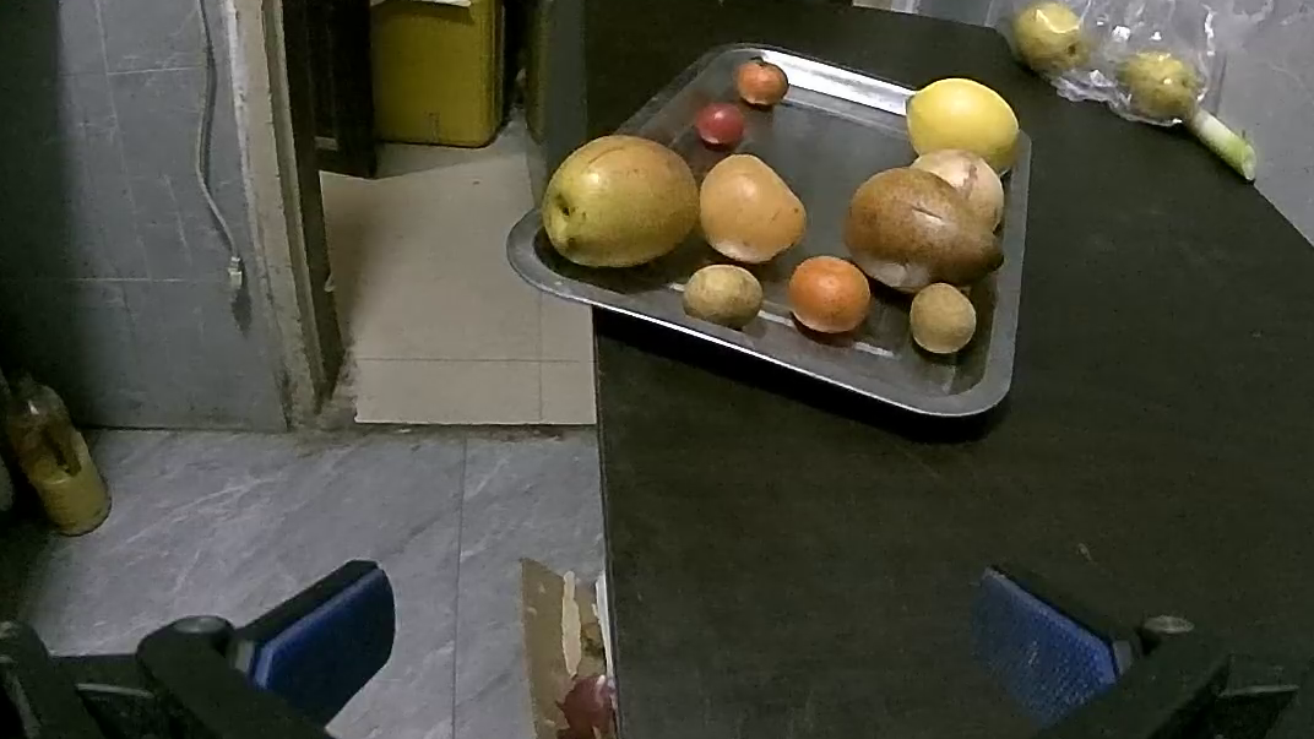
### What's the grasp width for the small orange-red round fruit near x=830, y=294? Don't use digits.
thirty-three millimetres

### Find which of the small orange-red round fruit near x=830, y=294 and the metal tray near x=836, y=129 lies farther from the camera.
the metal tray

